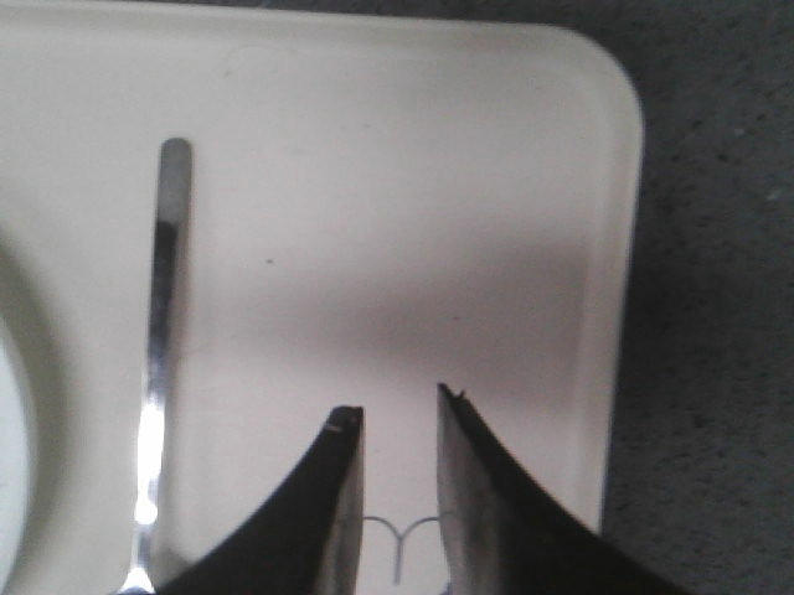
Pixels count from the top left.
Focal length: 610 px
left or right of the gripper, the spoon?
Hmm, left.

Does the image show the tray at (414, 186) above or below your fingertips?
The tray at (414, 186) appears above the fingertips in the image.

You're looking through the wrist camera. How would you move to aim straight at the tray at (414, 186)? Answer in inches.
Adjust 0.1 inches to the right and 1.2 inches up.

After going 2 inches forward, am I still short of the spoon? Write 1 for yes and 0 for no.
1

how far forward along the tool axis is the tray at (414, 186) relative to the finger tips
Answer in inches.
The tray at (414, 186): 3.9 inches.

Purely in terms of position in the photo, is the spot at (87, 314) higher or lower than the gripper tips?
The spot at (87, 314) is higher in the photo.

